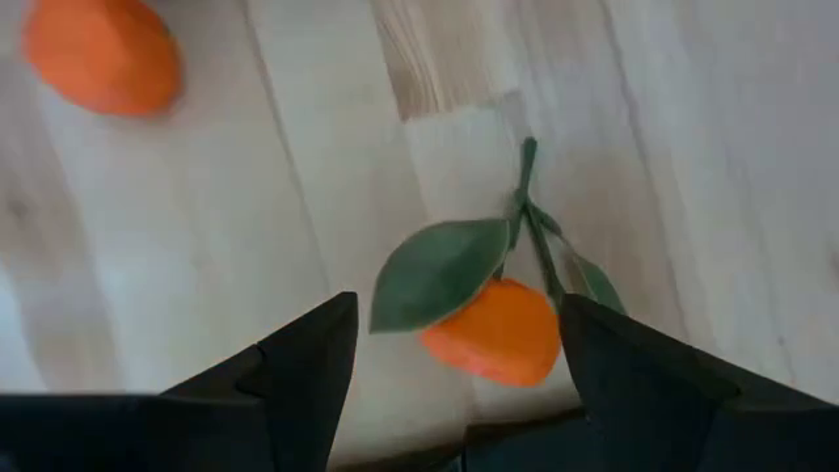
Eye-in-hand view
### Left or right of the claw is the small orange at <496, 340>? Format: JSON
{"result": "right"}

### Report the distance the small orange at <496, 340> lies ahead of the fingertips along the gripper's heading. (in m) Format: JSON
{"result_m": 0.014}

